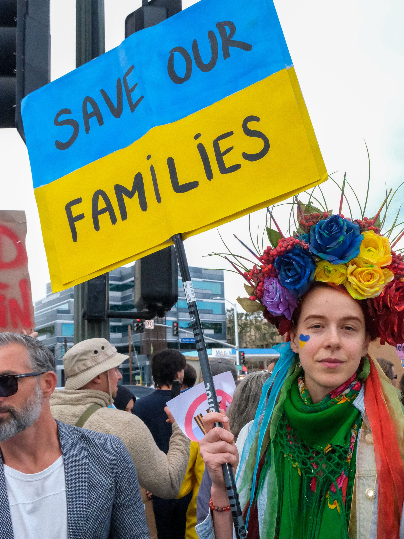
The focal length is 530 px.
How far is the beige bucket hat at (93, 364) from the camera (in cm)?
273.6
